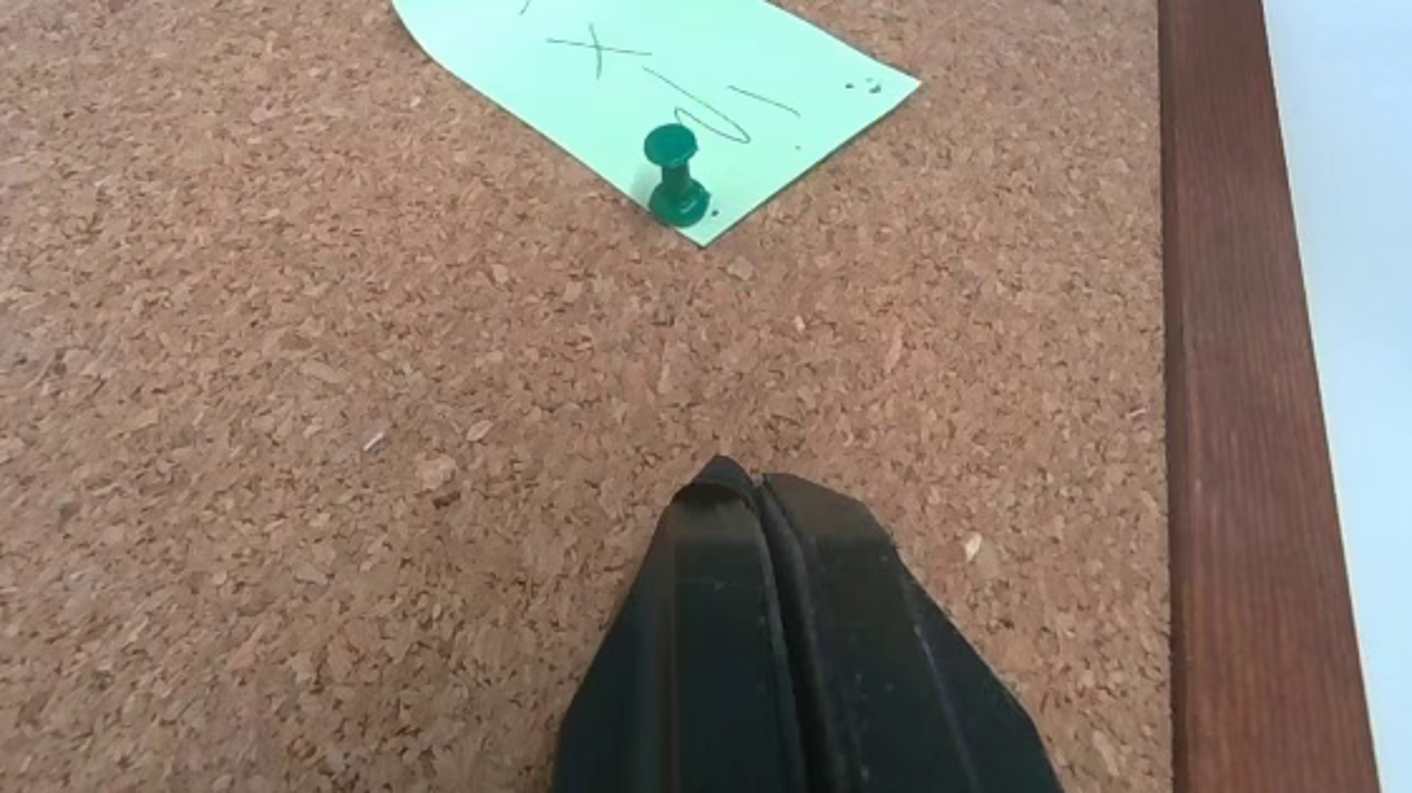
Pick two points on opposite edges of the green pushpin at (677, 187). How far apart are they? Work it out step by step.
True size: about 1.3 cm
Edges: (674, 124), (679, 227)
Apparent size = sqrt((679 - 674)^2 + (227 - 124)^2) = 103 px
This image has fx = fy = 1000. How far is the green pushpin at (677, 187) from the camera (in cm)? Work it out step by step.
Depth = focal length * true size / apparent size = 1000 * 1.3 / 103 = 12.6 cm
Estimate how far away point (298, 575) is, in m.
0.098
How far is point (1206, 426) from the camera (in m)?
0.117
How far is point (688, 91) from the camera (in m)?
0.151
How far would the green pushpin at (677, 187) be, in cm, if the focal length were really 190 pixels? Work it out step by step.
Depth = focal length * true size / apparent size = 190 * 1.3 / 103 = 2.4 cm
